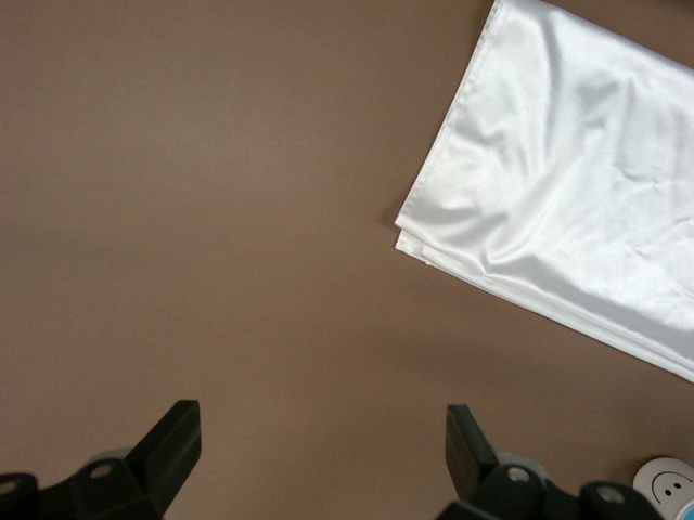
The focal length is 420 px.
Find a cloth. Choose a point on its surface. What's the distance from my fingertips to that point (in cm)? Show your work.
Where the fingertips would meet: pixel (324, 423), depth ≈ 16.4 cm
Cloth: pixel (550, 199), depth ≈ 54.6 cm
Ahead = object depth - fingertip depth = 54.6 - 16.4 = 38.2 cm
Right of the fingertips ≈ 27.1 cm
Down from the fingertips ≈ -14.7 cm
Straight-line distance = √(ahead² + right² + down²) = √(38.2² + 27.1² + (-14.7)²) = 49.1 cm
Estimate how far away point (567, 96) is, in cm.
52.8
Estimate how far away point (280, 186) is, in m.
0.553
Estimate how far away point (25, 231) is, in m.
0.566
